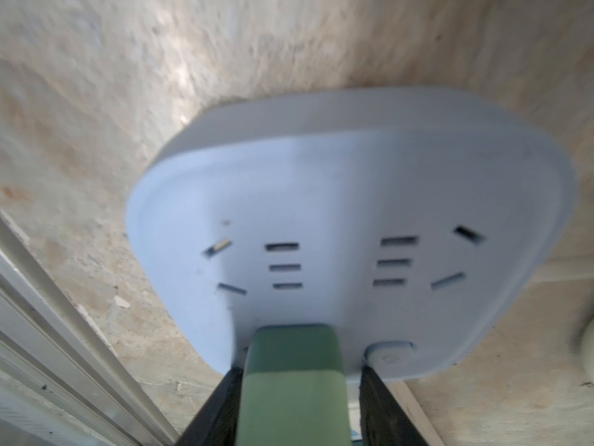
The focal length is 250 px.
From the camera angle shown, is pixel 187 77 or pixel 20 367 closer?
pixel 187 77

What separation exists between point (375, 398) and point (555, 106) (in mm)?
92

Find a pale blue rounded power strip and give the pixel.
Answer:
(338, 185)

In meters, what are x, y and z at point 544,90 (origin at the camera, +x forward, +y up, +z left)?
(0.068, 0.032, -0.065)

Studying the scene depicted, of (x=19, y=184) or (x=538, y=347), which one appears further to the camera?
(x=538, y=347)

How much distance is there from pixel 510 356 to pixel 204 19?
21.1cm

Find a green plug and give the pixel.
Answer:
[295, 378]

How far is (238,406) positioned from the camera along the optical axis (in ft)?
0.260

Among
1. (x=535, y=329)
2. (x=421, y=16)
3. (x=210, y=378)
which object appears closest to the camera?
(x=421, y=16)

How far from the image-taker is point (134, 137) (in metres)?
0.075

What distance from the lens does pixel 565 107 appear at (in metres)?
0.070

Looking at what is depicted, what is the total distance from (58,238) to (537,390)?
300 millimetres

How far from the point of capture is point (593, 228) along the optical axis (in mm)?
93

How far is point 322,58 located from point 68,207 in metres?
0.096

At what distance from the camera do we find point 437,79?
0.066 meters

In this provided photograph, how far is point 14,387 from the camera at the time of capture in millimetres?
163

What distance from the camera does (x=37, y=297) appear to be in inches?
4.46

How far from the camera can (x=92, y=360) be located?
14.7 centimetres

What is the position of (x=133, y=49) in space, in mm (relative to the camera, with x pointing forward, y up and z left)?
(63, 39, 40)
